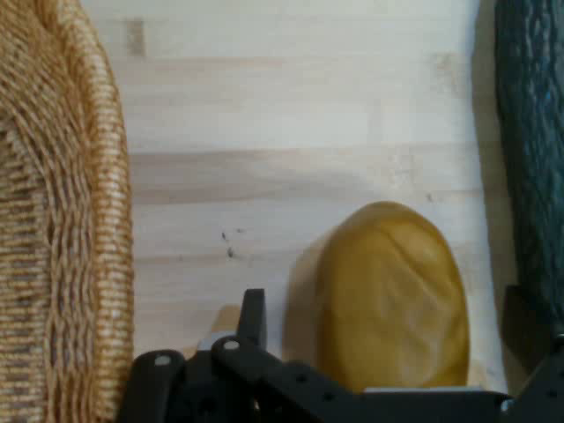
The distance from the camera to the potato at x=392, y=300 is 0.178 m.
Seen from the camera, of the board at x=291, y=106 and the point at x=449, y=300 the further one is the board at x=291, y=106.
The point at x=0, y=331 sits 0.212 m from the camera.
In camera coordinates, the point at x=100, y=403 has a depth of 0.144 m.
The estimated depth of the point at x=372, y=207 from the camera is 0.207 m.
